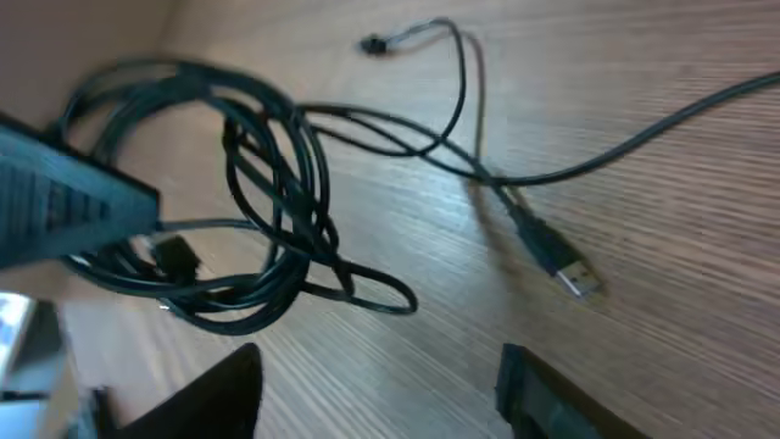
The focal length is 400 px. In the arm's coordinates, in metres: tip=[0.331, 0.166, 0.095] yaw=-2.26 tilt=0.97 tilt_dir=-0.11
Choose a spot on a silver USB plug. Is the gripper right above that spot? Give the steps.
Silver USB plug: at (570, 271)
Spot straight below the gripper: (538, 361)
Offset right in the picture ≈ 0.019 m
Offset up in the picture ≈ 0.038 m
Picture right, in the arm's axes = (cos(yaw), sin(yaw)) = (cos(-2.26), sin(-2.26)) = (-0.636, -0.772)
Picture up, in the arm's axes = (-sin(yaw), cos(yaw)) = (0.772, -0.636)
Move = offset right × picture right + offset up × picture up = 0.019 × (-0.636, -0.772) + 0.038 × (0.772, -0.636) = (0.017, -0.039) m
Goal = tip + move = (0.331, 0.166) + (0.017, -0.039) = (0.348, 0.127) m
Length of the move = √(0.017² + (-0.039)²) = 0.043 m
Lined up (within 0.02 m)? 0.043 ≥ 0.02, so no
